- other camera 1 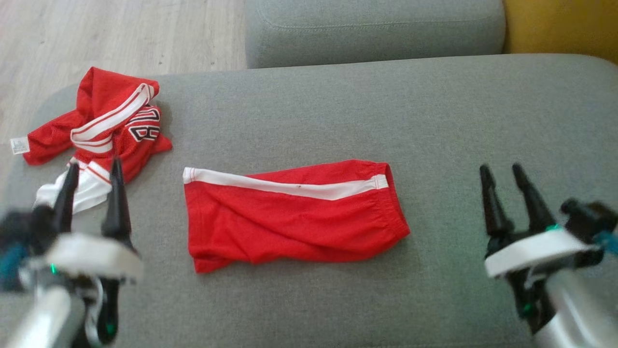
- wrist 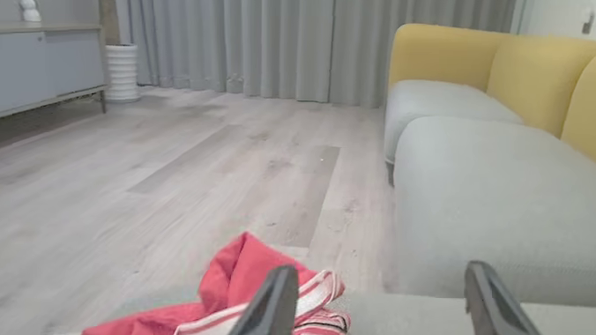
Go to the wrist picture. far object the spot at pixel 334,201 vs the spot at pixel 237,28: spot at pixel 237,28
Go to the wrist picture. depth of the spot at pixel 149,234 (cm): 142
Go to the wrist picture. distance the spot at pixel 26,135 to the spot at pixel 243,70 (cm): 185
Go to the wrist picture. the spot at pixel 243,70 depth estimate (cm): 394
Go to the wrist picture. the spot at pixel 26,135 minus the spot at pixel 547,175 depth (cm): 157
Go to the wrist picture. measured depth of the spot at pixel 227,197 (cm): 172
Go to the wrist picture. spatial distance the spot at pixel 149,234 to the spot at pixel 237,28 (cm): 278
